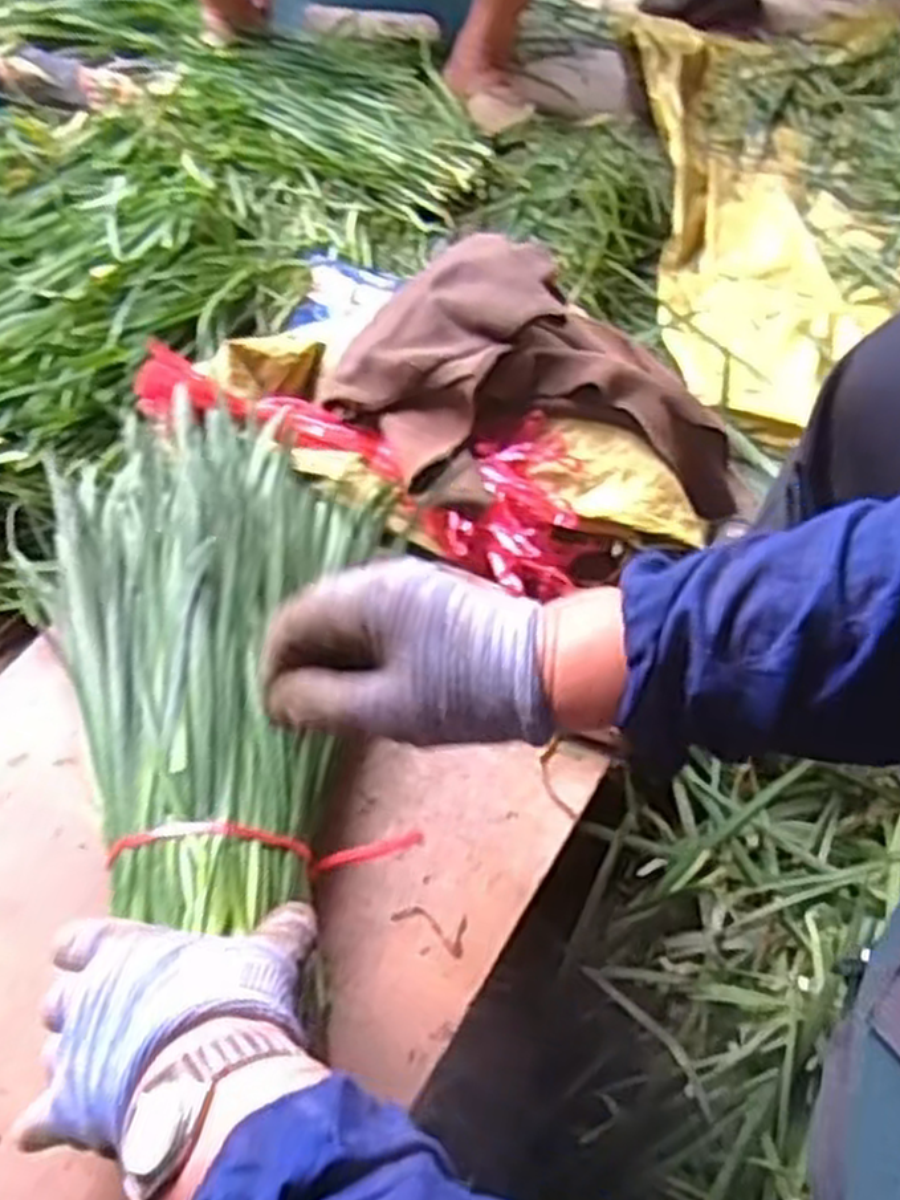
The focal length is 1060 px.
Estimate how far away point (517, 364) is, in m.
0.72
